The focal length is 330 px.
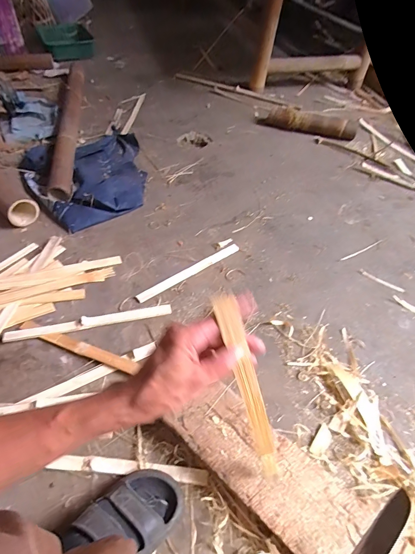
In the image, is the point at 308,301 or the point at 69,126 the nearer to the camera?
the point at 308,301

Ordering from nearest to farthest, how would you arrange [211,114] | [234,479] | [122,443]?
[234,479] < [122,443] < [211,114]

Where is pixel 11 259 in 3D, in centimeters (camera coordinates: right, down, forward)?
(-50.3, -4.6, 83.8)

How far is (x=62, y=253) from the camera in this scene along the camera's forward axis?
0.862 metres

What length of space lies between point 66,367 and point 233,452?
1.241 ft

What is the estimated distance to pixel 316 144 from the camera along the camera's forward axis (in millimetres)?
1228

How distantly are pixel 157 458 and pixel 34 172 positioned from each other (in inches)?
38.57

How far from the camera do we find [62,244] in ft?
2.890

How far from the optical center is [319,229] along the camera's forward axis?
960 mm

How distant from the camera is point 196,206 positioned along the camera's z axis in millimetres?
1002

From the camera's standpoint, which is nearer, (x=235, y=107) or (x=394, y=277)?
(x=394, y=277)

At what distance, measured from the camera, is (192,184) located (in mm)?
1066

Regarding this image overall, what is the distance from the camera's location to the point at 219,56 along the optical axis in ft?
5.142

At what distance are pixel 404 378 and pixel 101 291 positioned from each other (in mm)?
697

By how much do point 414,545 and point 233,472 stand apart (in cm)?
28.4

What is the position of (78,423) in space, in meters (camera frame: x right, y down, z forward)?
(-0.116, 0.132, 0.296)

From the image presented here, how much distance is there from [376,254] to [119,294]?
69.3cm

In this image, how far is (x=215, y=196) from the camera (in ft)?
3.392

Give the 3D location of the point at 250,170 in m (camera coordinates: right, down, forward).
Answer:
(0.144, -0.359, 1.103)

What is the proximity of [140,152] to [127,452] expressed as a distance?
0.967m

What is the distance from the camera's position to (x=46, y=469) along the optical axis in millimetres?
548

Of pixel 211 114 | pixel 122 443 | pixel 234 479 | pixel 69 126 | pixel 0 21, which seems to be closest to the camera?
pixel 234 479

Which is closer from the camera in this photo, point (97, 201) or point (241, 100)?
point (97, 201)
